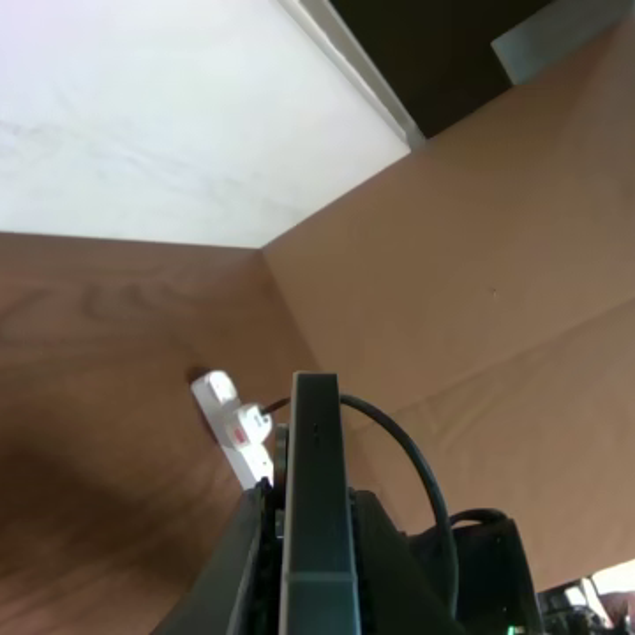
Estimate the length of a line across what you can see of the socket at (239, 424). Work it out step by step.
True size ≈ 6.9 cm
Endpoints: (216, 437), (264, 411)
Apparent size = sqrt((264 - 216)^2 + (437 - 411)^2) = 55 px
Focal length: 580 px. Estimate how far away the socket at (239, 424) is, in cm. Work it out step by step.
Depth = focal length * true size / apparent size = 580 * 6.9 / 55 = 72.8 cm
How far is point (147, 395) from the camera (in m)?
0.652
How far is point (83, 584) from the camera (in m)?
0.465
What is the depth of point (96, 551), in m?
0.491
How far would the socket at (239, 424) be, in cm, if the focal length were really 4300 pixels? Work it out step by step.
Depth = focal length * true size / apparent size = 4300 * 6.9 / 55 = 539.5 cm
